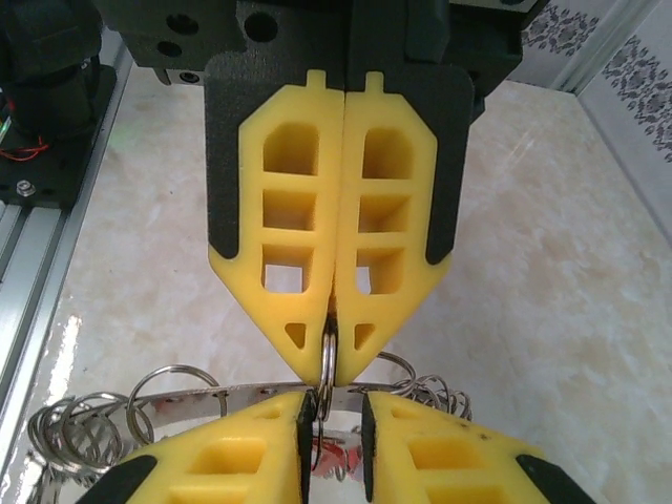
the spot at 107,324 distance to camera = 0.315 metres
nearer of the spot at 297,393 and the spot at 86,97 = the spot at 297,393
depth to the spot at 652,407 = 0.402 metres
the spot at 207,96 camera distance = 0.079 metres
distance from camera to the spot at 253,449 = 0.071 metres
